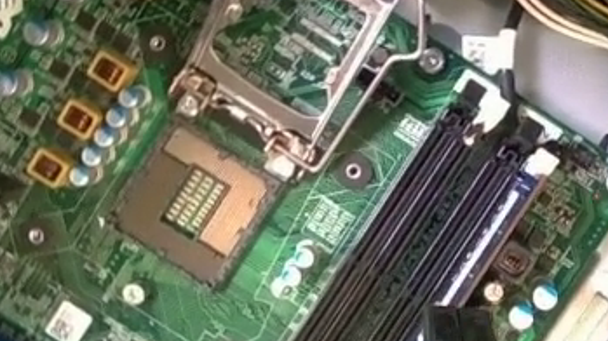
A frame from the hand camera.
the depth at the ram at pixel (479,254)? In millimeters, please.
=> 210 mm
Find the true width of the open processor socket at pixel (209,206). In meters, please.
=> 0.041 m
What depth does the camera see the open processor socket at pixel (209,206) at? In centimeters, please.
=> 22.3 cm
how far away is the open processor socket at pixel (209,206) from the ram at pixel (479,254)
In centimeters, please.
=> 8.8 cm
